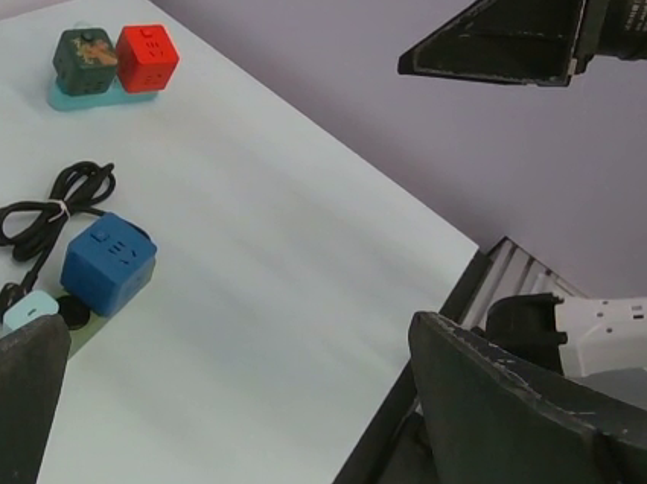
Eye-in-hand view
Which way in the image, up or down, should the robot move the dark green cube near x=87, y=63 to put it at the blue cube plug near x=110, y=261?
=> down
Is the dark green cube near x=87, y=63 too wide to fit between gripper fingers that open to 2 in?
=> Yes.
With the wrist camera held in place, toward which side should the dark green cube near x=87, y=63 be moved to centre it horizontally in the image?
=> right
